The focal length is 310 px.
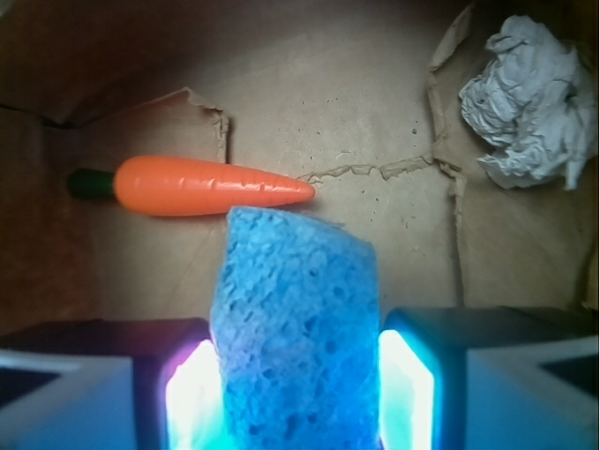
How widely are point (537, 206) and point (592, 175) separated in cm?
2.5

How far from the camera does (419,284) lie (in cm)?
14.2

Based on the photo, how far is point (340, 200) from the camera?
5.85 inches

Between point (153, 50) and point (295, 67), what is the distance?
0.071 metres

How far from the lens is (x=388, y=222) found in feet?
0.474

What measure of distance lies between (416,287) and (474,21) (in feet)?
0.392

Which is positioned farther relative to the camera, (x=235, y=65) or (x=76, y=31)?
(x=235, y=65)

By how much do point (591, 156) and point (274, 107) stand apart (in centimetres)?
13.4

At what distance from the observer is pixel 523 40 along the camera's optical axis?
9.7cm

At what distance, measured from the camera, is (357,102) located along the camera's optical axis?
0.478 feet

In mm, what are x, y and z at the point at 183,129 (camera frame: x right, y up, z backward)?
(-52, 51, -157)

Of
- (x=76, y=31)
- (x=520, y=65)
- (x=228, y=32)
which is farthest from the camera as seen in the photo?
(x=228, y=32)

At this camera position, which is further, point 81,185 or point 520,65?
point 81,185

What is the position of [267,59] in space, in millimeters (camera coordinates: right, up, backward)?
(-9, 85, -152)

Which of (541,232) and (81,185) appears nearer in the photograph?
(541,232)

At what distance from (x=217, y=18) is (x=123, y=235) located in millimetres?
121

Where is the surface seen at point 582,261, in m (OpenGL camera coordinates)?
(0.131, -0.014, -0.123)

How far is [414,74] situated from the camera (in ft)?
0.459

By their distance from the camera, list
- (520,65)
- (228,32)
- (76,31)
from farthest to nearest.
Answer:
(228,32) > (76,31) > (520,65)

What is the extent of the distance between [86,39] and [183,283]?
0.122 meters

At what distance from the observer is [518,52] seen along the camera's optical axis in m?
0.099

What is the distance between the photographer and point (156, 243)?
16.4 centimetres

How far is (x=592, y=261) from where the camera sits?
0.396ft
